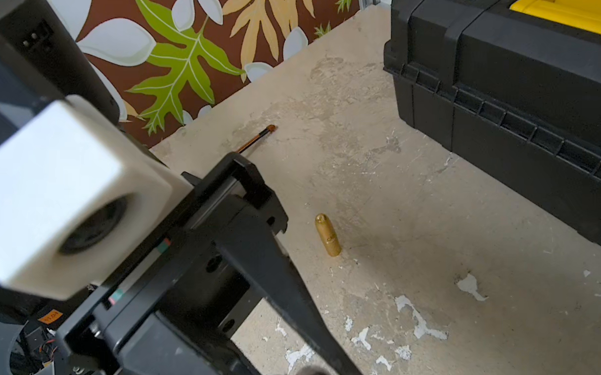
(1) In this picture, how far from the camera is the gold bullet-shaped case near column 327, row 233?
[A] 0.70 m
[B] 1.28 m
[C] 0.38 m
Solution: [C] 0.38 m
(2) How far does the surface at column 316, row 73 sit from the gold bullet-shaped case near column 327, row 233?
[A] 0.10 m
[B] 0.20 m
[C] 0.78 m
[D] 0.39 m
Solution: [D] 0.39 m
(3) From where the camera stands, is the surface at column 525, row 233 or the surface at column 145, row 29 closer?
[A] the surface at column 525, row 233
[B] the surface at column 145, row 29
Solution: [A] the surface at column 525, row 233
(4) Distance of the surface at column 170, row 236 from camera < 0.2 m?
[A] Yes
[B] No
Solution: [A] Yes
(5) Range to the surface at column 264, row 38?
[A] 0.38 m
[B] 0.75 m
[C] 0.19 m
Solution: [B] 0.75 m
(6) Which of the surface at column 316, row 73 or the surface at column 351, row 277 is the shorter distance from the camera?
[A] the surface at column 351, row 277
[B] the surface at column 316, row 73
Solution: [A] the surface at column 351, row 277
